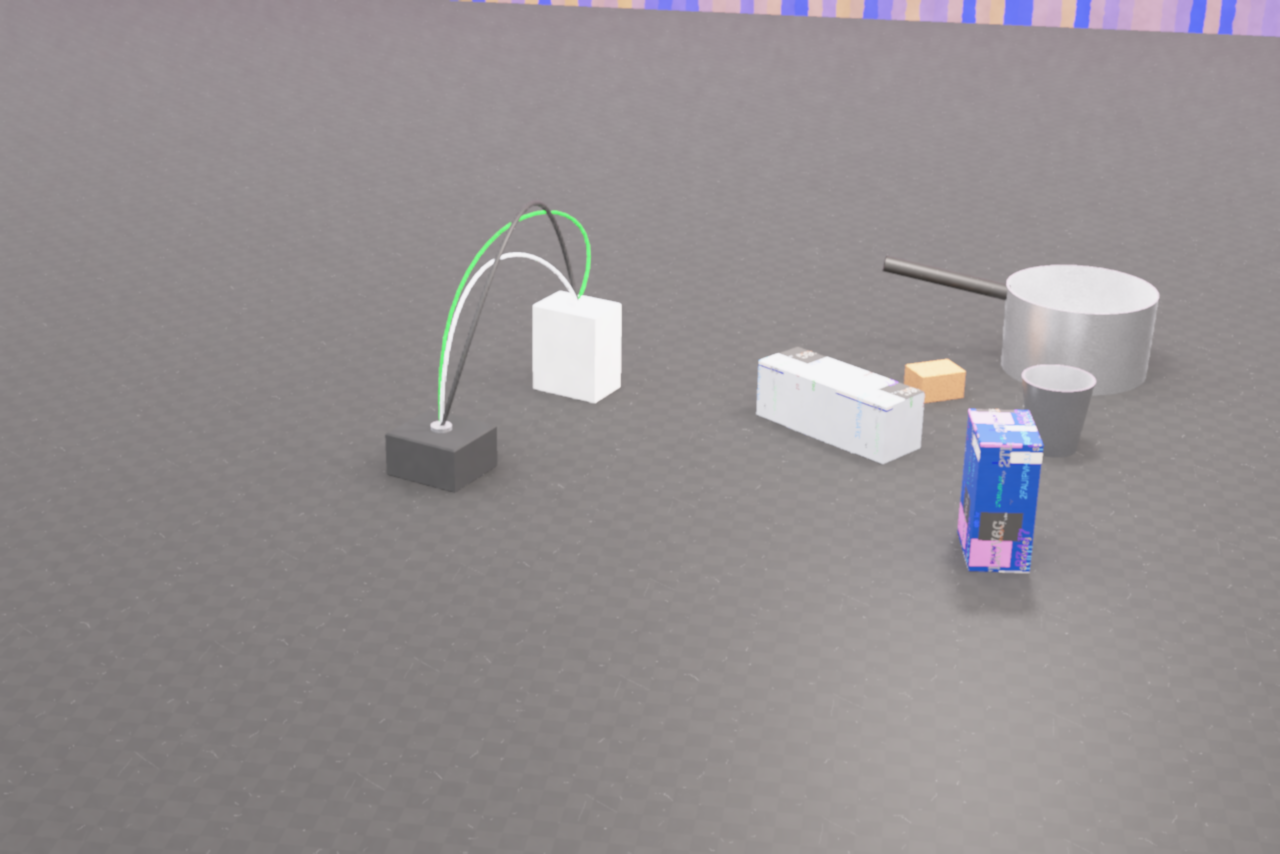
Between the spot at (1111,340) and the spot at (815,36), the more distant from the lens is the spot at (815,36).
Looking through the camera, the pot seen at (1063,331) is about 2.48m away.
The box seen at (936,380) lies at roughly 2.47m from the camera.
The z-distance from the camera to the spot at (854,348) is 2.66m.
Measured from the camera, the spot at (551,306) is 2.44m away.
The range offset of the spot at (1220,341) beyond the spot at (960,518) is 0.60m.
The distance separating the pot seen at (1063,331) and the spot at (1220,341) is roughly 0.35m.
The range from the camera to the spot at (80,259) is 2.96m.
